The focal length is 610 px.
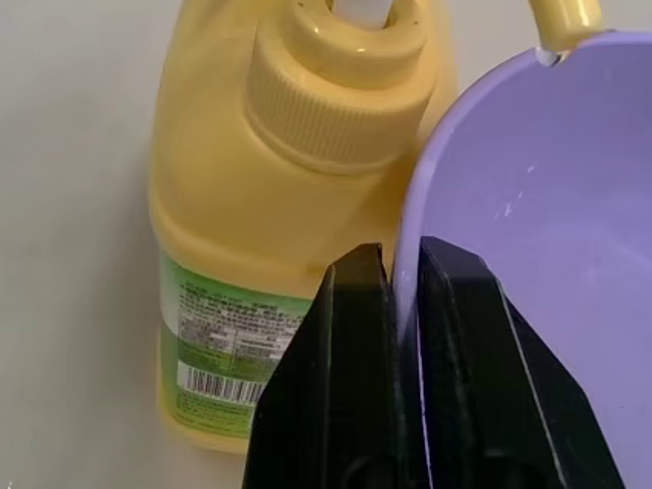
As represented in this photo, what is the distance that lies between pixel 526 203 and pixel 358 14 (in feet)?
0.202

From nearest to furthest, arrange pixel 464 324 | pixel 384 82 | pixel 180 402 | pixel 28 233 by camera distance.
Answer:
1. pixel 464 324
2. pixel 384 82
3. pixel 180 402
4. pixel 28 233

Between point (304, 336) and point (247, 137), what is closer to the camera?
point (304, 336)

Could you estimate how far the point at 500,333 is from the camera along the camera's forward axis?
69mm

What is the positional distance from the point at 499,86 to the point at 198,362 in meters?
0.095

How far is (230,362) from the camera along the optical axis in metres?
0.146

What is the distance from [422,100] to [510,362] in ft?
0.167

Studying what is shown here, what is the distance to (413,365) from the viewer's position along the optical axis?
79mm

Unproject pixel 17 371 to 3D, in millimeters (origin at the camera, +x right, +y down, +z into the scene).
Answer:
(-103, 42, 212)

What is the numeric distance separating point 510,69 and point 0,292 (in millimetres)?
201

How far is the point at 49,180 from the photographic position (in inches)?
10.36

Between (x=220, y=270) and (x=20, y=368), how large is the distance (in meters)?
0.127

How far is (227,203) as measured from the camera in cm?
11.2

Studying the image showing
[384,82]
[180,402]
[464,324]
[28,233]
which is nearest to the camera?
[464,324]

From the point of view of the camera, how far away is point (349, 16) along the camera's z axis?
0.096 m

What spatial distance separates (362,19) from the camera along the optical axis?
0.096 m

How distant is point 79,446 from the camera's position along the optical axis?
0.661 feet

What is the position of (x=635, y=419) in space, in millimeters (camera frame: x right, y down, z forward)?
(67, 38, 129)

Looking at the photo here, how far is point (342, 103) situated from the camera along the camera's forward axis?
0.094 m

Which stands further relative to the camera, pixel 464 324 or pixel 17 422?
pixel 17 422

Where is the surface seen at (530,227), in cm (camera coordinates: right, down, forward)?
(4.7, -0.4, 13.5)

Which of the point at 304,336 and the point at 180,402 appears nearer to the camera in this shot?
the point at 304,336

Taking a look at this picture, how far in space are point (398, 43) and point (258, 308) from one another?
0.205 ft
